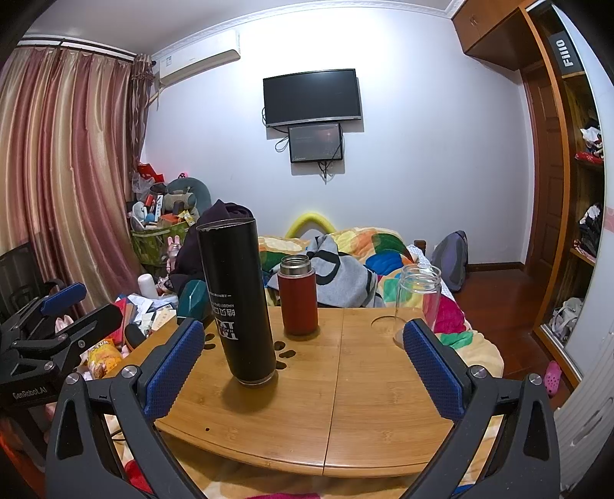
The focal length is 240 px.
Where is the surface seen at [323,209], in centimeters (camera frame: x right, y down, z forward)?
(17.4, -37.0, 188.9)

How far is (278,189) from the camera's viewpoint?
6.194ft

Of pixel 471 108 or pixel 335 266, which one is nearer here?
pixel 335 266

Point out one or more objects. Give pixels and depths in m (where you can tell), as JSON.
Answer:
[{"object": "red flask", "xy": [298, 296], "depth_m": 0.365}, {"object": "glass jar", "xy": [417, 303]}]

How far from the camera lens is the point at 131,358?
1.010 ft

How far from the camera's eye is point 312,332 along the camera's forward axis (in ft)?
1.29

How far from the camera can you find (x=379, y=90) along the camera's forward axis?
4.826 feet

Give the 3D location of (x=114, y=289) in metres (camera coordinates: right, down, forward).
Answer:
(-1.492, 0.277, 1.442)

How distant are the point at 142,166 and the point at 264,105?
50.67 inches

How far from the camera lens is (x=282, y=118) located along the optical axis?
63.88 inches

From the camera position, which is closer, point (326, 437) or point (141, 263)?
point (326, 437)

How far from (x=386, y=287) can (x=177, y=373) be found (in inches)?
27.36

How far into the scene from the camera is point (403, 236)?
184.8 centimetres

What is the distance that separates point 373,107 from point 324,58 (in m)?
0.59

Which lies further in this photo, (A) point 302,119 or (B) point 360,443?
(A) point 302,119

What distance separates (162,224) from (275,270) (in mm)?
1410

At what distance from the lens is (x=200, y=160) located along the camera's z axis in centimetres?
189.2

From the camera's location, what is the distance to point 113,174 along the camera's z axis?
4.846 ft
